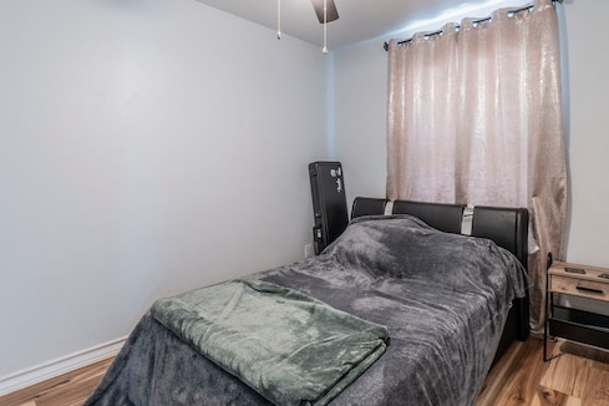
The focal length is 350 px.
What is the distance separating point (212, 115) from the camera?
2798 mm

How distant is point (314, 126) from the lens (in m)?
3.57

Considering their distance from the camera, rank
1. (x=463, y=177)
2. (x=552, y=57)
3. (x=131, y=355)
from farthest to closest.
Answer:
(x=463, y=177) > (x=552, y=57) > (x=131, y=355)

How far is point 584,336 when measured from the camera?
1.99 meters

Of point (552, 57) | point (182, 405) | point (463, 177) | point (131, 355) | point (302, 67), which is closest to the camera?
point (182, 405)

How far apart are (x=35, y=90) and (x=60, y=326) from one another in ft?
4.56

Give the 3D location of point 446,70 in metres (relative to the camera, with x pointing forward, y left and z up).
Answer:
(2.69, -1.14, 1.07)

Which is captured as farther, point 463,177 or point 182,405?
point 463,177

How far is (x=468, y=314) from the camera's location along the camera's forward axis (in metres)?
1.72

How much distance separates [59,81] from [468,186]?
9.29ft

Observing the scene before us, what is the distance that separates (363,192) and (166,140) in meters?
1.86

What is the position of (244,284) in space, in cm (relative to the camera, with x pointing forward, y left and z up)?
(205, 33, -46)

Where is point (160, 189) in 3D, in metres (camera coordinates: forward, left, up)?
(2.56, 1.02, 0.10)

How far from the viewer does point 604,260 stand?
2.14m

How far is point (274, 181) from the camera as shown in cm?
328

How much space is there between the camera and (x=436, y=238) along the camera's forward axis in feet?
7.56

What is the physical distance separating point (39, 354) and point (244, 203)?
1607 mm

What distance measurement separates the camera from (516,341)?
2.36 m

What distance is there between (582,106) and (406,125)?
125 centimetres

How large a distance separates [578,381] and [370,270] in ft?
4.27

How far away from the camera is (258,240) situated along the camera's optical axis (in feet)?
10.5

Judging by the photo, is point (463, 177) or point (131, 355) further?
point (463, 177)

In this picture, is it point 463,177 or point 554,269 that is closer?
point 554,269
